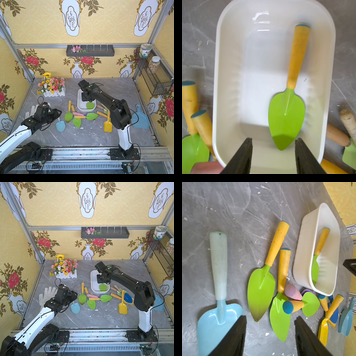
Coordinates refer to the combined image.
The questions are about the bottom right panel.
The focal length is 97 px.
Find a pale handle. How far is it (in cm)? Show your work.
Position in the image: (218, 266)
Edges: (218, 231), (221, 299)
Apparent size = √((221 - 218)² + (299 - 231)²) = 68 px
Actual size ≈ 10.3 cm
Distance = focal length · actual size / apparent size = 97 · 10.3 / 68 = 14.7 cm
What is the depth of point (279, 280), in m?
0.24
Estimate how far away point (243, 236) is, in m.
0.20
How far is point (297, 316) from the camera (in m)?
0.30
